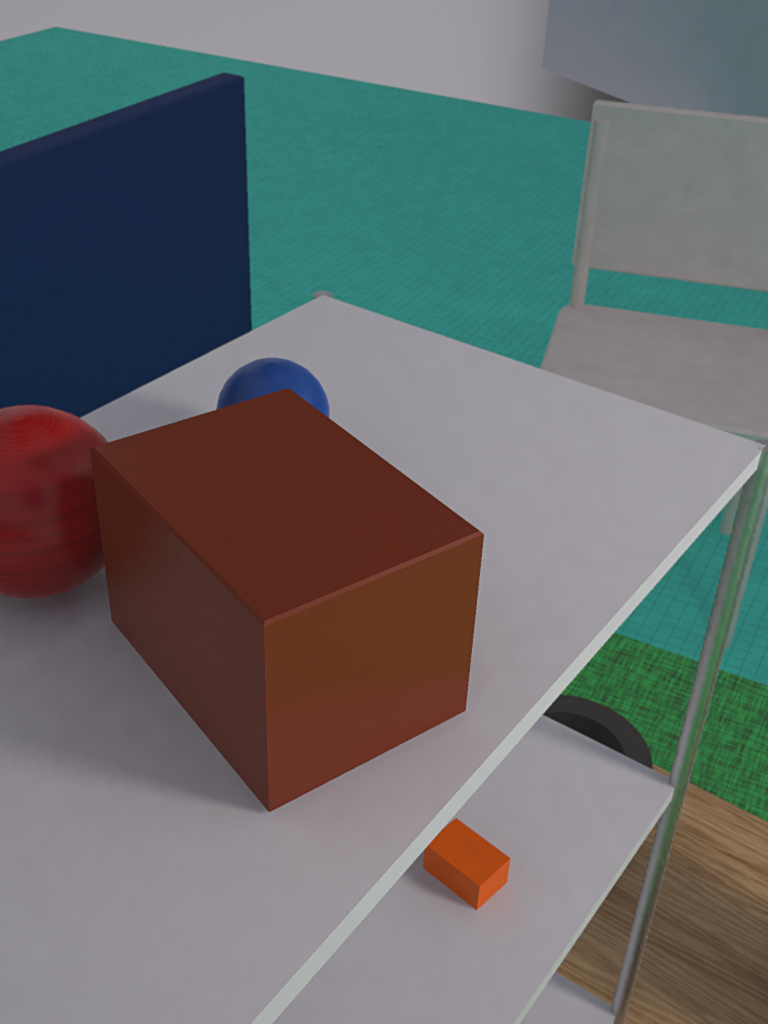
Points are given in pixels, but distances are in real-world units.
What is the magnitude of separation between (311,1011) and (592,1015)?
0.266 m

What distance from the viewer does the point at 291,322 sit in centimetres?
51.4

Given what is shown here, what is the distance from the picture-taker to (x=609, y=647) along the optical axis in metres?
0.919

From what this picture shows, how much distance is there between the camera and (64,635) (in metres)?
0.336

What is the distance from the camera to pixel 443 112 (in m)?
5.018

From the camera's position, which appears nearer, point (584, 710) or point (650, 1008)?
point (650, 1008)

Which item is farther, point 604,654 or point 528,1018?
point 604,654

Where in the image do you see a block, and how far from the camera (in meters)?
(466, 863), 0.482 meters

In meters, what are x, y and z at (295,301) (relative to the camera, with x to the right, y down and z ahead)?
(-0.256, -0.609, 3.346)

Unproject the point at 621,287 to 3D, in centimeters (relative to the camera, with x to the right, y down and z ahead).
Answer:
(72.2, -68.2, 351.6)

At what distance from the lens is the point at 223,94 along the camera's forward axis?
1.790 metres

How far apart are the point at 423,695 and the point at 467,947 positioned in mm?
213

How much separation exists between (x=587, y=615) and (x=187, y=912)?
152 mm

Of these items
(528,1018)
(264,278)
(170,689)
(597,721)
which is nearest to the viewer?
(170,689)

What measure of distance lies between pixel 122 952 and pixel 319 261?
3.462 metres

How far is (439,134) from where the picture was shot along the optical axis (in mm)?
4749

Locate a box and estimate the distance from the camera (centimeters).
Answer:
(287,588), 26.0 centimeters

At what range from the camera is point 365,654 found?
27.6 cm

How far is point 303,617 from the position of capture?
10.09 inches
